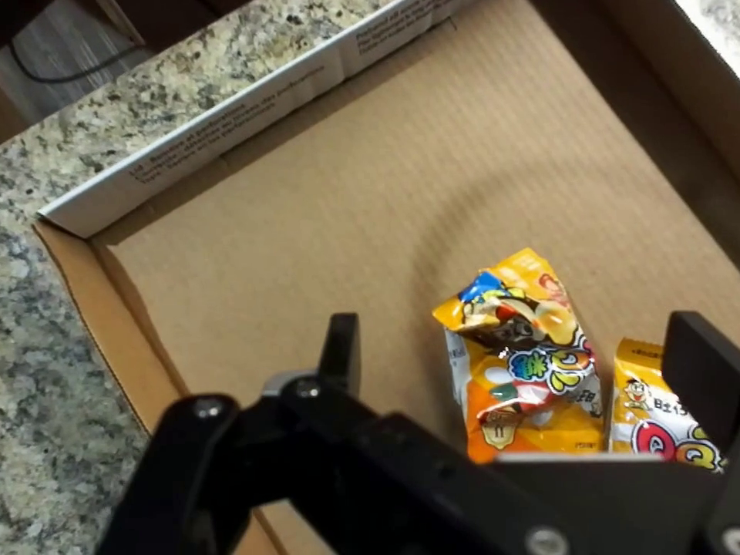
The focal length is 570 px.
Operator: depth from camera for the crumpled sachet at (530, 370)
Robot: 25 centimeters
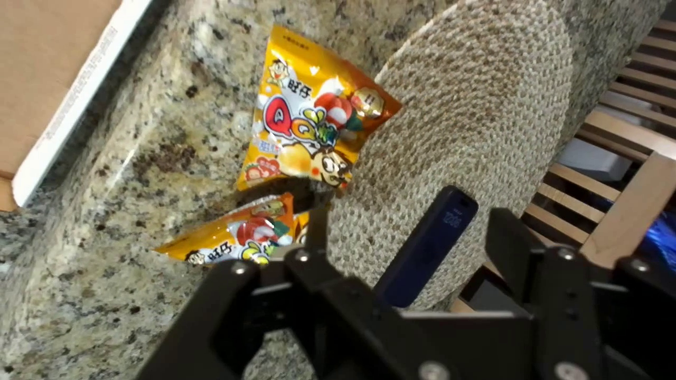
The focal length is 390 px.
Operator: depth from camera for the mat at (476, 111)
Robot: 40 centimeters
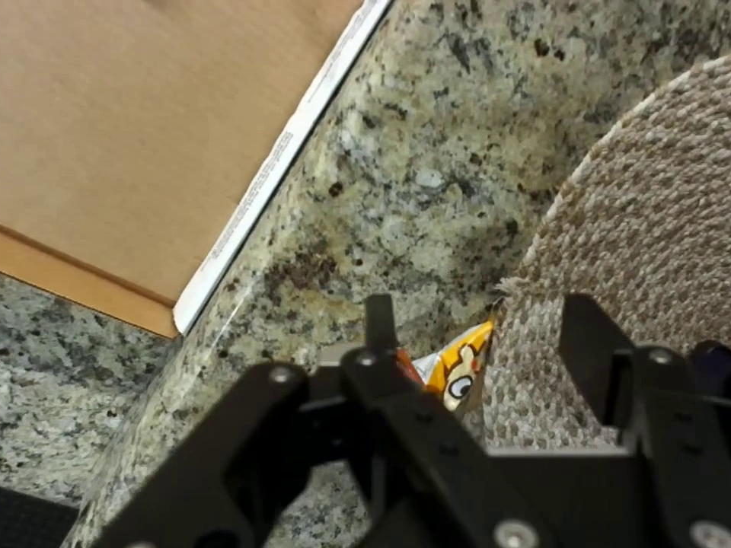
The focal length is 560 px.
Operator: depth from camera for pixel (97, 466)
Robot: 38 centimeters
